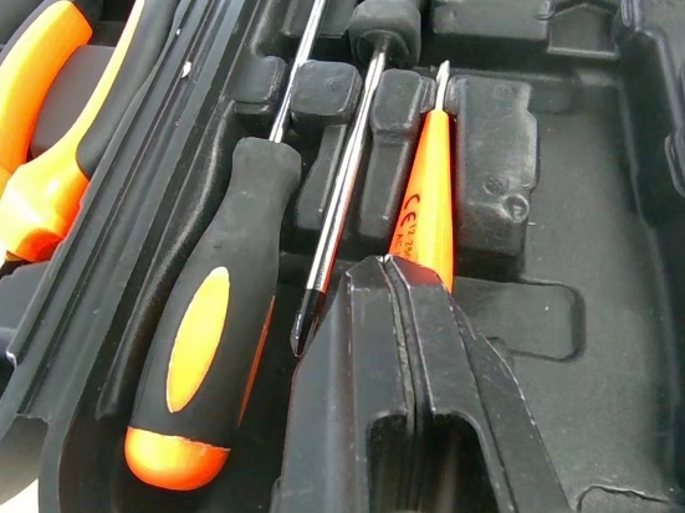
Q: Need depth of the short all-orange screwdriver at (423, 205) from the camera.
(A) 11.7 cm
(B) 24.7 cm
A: A
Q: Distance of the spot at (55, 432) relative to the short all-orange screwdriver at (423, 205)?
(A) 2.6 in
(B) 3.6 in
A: B
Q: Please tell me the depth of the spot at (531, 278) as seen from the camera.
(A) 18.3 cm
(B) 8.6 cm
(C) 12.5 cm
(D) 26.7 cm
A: C
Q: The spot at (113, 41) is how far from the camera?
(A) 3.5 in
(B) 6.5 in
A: B
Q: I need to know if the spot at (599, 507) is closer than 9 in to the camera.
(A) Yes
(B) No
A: A
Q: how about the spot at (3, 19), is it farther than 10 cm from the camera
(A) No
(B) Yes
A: B
